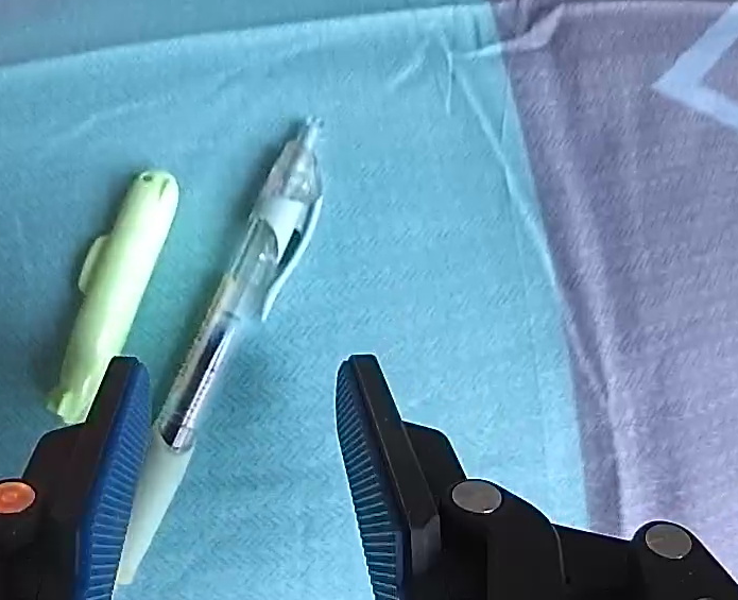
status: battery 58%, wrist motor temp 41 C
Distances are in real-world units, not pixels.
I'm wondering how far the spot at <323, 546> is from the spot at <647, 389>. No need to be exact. 9 cm.
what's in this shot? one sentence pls A clear-barrelled pen and a light green, highlighter-like object lie on a teal and purple cloth, with two black and blue gripper fingers in the foreground.
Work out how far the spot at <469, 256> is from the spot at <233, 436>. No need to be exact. 7 cm.
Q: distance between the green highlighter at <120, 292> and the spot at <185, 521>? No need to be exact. 6 cm.
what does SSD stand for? Solid-state drive
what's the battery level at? The battery is at 58%.
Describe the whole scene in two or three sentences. Two black gripper fingers with ribbed blue pads reach in from the bottom, held open over a fabric surface. A clear pen with a pale grip lies diagonally partly behind the left finger, and a smooth light green object with a small side tab is to its left. The cloth is mostly teal, with a purple section on the right that has a pale blue angular line.
